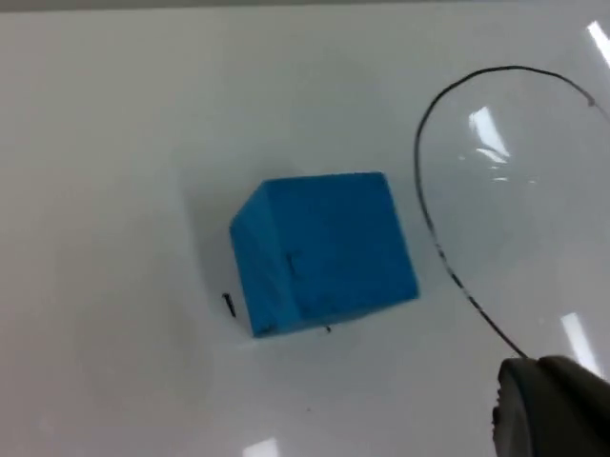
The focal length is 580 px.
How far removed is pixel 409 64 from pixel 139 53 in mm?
145

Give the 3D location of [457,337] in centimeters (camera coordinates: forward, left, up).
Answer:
(28.1, -7.1, -4.7)

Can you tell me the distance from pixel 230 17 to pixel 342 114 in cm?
7.1

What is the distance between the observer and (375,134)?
298 millimetres

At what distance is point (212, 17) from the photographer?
28.0 cm

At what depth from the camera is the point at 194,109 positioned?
261mm

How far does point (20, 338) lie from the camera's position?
0.676ft

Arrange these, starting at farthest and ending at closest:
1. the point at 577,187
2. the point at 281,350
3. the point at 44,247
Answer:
the point at 577,187 → the point at 281,350 → the point at 44,247

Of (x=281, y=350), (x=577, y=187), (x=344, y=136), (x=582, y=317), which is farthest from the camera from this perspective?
(x=577, y=187)

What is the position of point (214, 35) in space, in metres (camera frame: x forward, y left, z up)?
(0.277, 0.044, 0.096)

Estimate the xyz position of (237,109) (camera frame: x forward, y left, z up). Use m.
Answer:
(0.270, 0.033, 0.059)

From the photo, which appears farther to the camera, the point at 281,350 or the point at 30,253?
the point at 281,350

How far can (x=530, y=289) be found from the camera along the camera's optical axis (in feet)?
1.009

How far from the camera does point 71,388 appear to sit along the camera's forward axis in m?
0.207

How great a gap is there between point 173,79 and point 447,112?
0.149 m

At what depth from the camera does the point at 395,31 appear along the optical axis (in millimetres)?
325

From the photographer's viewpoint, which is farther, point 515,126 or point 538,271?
point 515,126

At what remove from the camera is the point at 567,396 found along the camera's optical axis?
9.9 centimetres

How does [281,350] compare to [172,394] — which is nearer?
[172,394]

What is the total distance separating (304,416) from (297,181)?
98 millimetres

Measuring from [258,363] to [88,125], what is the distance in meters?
0.119

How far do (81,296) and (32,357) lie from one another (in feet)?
0.087

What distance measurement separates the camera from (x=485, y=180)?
12.55 inches
